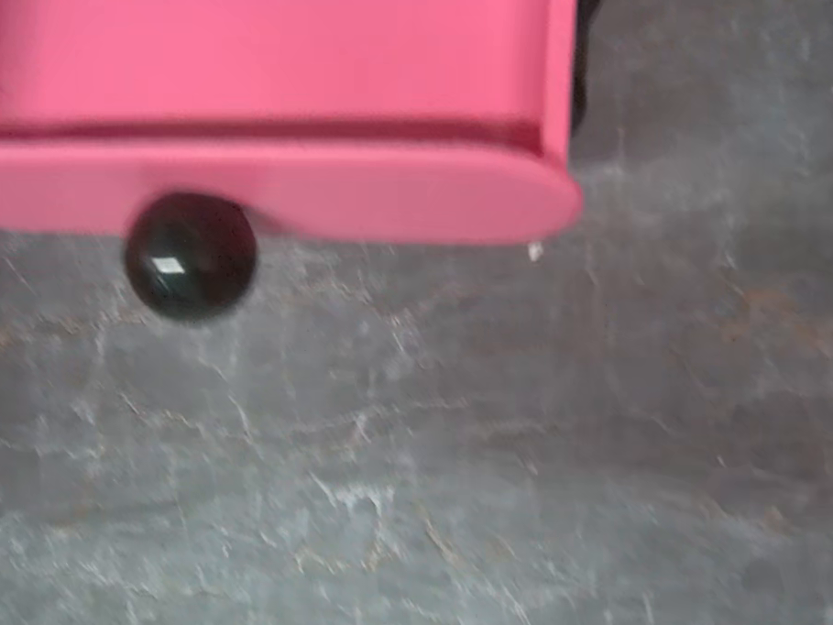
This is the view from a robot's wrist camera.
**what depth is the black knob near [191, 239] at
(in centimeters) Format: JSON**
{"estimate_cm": 13.8}

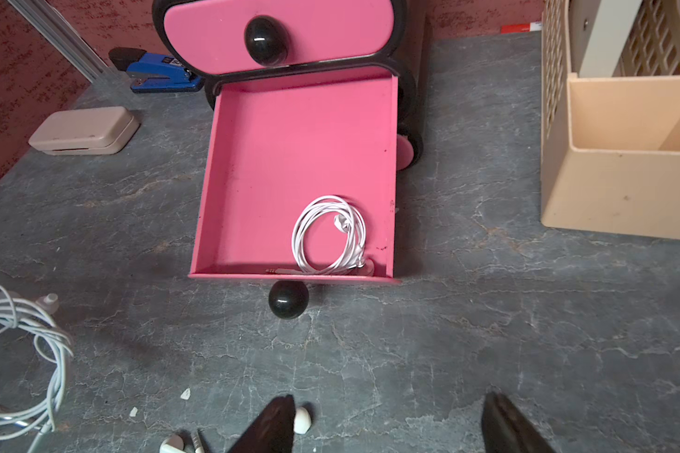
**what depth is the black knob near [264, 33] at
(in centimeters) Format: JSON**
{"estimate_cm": 21.4}

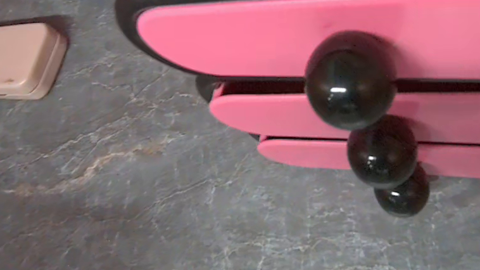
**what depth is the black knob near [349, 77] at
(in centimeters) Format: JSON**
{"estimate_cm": 13.1}

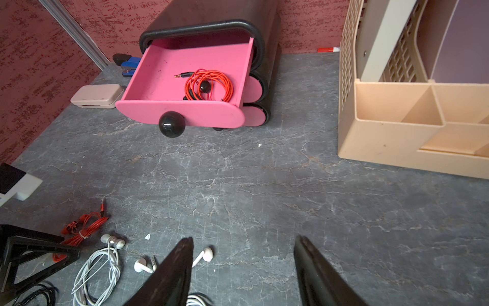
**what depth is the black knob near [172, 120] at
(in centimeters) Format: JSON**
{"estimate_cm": 20.0}

